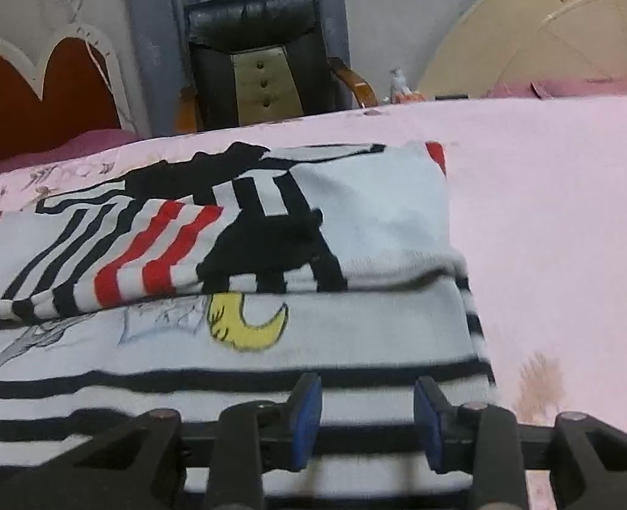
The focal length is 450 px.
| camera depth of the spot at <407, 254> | 32 centimetres |
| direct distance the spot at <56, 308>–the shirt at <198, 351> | 14 centimetres |
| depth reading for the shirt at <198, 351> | 27 centimetres |
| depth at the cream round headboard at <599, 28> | 145 centimetres |
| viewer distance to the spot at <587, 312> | 25 centimetres |
